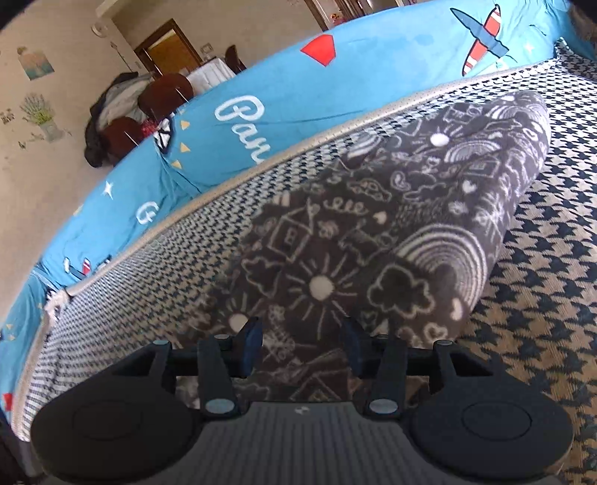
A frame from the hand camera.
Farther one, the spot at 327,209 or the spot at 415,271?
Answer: the spot at 327,209
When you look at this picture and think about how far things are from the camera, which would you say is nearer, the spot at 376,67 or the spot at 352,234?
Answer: the spot at 352,234
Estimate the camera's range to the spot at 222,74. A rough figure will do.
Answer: 158cm
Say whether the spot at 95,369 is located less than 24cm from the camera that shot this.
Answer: no
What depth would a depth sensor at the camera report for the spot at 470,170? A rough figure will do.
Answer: 17cm
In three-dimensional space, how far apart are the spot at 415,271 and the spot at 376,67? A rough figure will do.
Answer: 40cm
